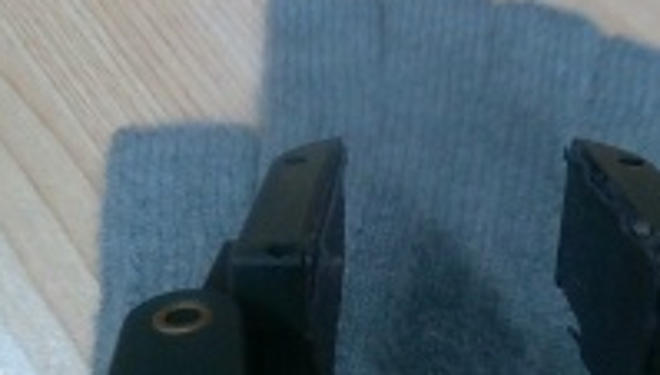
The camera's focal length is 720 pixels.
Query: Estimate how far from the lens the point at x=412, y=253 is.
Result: About 11 centimetres
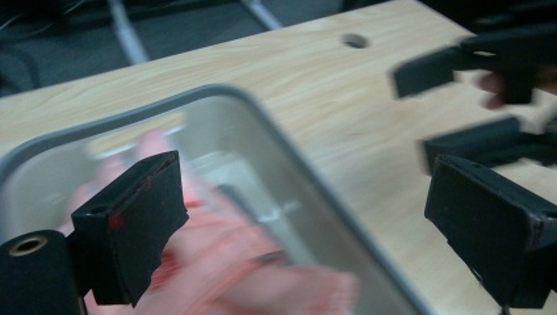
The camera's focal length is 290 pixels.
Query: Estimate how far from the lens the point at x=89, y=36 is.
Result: About 141 centimetres
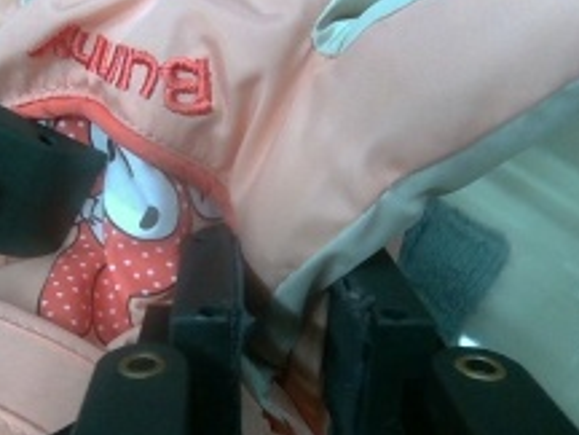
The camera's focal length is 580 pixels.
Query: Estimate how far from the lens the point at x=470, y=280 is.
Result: About 20 centimetres
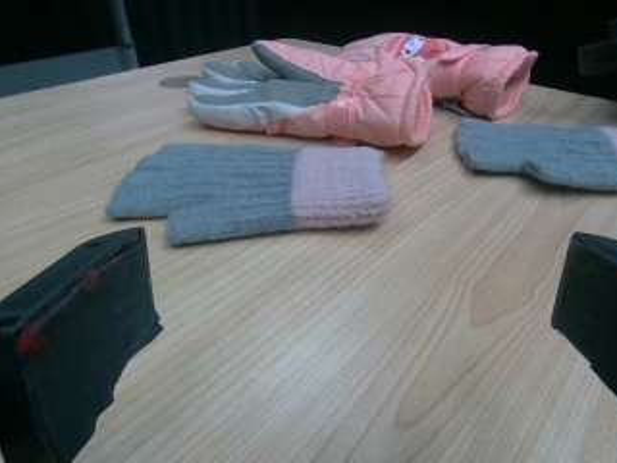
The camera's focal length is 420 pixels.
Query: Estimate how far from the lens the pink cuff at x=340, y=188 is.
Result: About 23 centimetres
